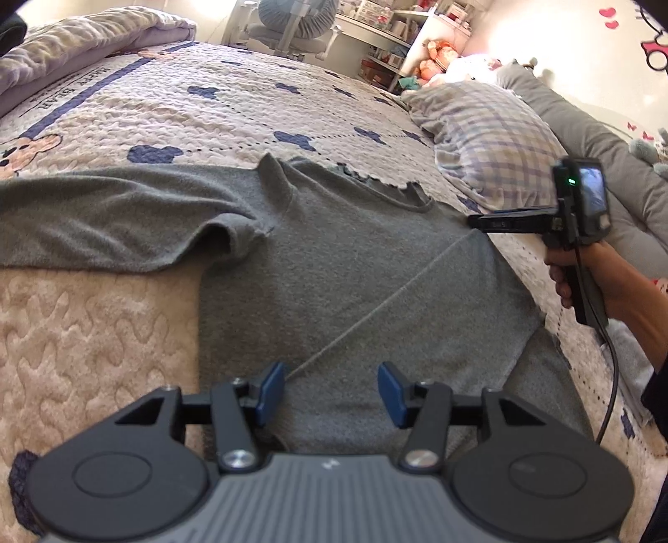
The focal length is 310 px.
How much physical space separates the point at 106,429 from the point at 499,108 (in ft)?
2.973

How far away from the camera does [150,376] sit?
13.8 centimetres

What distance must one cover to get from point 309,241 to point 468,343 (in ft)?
0.517

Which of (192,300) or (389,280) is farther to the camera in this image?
(389,280)

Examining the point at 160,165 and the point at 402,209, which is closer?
the point at 160,165

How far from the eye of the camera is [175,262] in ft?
0.567

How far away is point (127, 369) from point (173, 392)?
0.250ft

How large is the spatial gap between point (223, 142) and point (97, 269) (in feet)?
0.778

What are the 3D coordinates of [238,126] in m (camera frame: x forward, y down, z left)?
(0.367, -0.228, 0.124)

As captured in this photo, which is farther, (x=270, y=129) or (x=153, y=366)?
(x=270, y=129)

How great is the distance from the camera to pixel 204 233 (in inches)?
6.96

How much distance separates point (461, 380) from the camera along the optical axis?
21.5cm

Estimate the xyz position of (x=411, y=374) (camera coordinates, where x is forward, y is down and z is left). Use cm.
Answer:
(20.0, 5.4, -5.5)

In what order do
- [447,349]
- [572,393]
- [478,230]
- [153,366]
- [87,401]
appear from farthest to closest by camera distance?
[478,230] → [572,393] → [447,349] → [153,366] → [87,401]

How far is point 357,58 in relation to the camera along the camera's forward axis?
1967mm

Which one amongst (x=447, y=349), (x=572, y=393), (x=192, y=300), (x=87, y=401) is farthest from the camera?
(x=572, y=393)

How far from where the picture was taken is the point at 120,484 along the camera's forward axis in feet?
0.145

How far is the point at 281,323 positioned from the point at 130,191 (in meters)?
0.153

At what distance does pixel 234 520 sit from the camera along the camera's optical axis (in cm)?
4.2

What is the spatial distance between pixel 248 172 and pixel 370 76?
230.2 cm

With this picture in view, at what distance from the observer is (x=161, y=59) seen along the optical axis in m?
0.490

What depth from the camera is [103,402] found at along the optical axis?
0.117 metres

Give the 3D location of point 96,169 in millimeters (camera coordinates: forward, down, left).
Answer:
(196, -107, 201)
